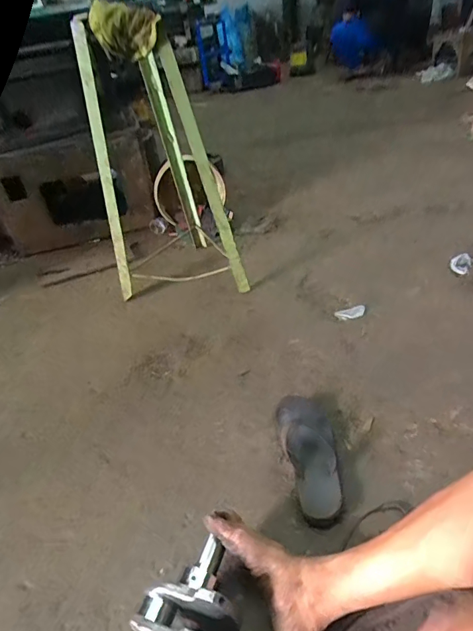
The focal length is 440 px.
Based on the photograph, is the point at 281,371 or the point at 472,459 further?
the point at 281,371

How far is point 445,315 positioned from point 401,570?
83.1cm

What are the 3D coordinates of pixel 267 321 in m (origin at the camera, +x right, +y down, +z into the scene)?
(0.089, 0.018, 1.273)

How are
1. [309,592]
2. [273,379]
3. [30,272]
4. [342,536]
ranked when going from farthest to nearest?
[30,272] > [273,379] > [342,536] > [309,592]

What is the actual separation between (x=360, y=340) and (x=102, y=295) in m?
0.965

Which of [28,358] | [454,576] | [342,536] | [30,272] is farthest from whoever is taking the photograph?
[30,272]

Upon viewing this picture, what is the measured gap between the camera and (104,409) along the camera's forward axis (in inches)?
44.04

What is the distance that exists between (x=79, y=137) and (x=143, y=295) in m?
0.642

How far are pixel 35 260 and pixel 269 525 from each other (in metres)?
1.441

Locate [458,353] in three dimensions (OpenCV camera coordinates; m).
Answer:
(0.557, 0.096, 1.114)

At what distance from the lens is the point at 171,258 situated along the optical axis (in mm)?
1876

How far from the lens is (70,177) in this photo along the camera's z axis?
1770 mm

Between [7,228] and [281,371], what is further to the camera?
[7,228]

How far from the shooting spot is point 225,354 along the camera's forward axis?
1217mm

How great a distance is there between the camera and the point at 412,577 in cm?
57.6

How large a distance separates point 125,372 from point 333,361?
56.4 centimetres

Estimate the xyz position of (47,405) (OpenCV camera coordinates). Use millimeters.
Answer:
(-489, 232, 1147)

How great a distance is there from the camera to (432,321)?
3.975 ft

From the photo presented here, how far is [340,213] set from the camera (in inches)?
68.78

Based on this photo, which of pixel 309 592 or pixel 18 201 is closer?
pixel 309 592

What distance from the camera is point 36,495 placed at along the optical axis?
934mm

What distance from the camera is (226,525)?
71.3 centimetres

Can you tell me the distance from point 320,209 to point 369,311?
0.611m
